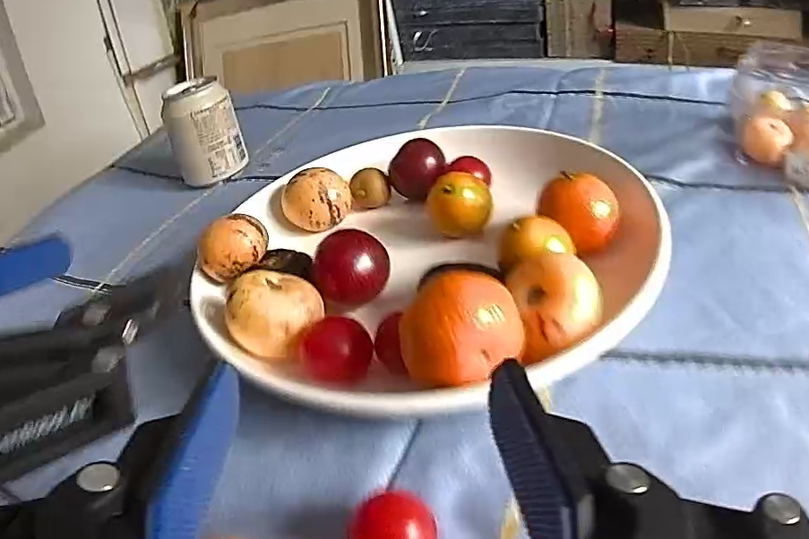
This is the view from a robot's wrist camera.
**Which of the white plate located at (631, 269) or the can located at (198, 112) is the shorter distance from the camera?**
The nearer one is the white plate.

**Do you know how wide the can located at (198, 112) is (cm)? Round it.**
6 cm or so.

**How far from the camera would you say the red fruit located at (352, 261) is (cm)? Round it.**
The depth is 27 cm.

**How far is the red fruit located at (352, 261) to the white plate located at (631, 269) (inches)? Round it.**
It comes to 5 in.

